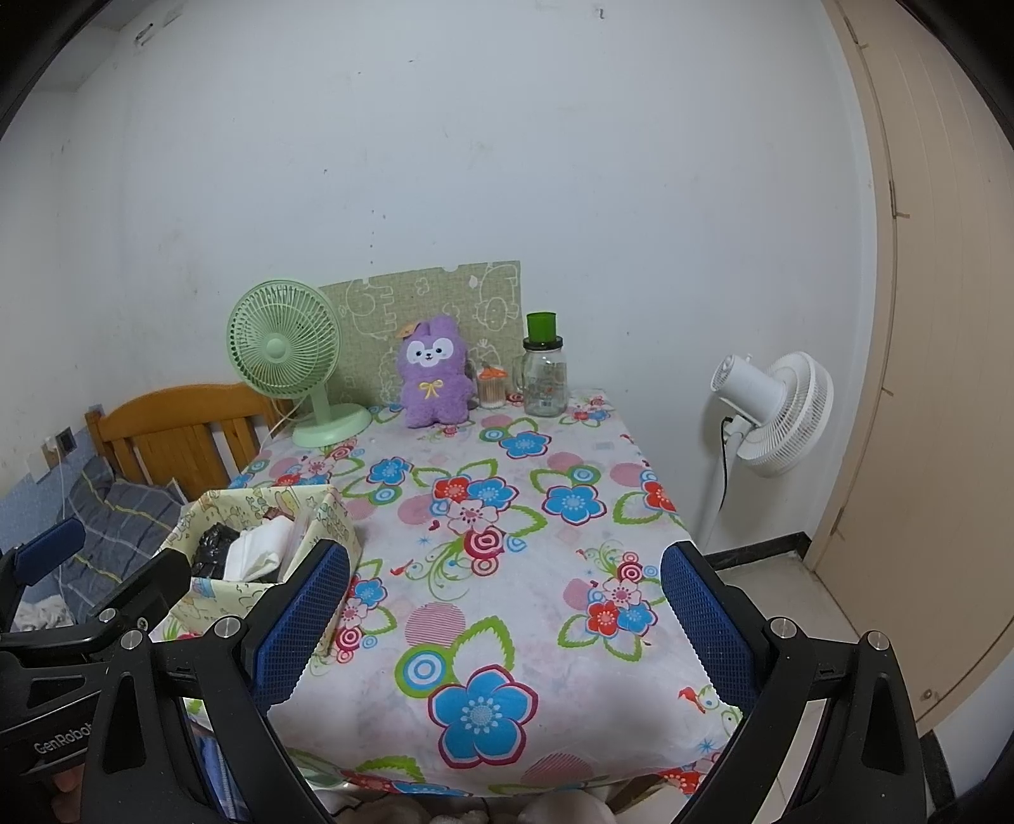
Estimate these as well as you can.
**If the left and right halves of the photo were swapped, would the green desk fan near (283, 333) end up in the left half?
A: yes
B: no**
B

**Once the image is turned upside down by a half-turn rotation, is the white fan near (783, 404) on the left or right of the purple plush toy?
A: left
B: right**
A

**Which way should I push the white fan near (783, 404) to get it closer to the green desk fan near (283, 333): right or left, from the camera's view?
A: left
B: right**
A

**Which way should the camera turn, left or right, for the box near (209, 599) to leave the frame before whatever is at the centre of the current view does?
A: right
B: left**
A

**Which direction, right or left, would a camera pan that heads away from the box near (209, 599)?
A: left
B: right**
B

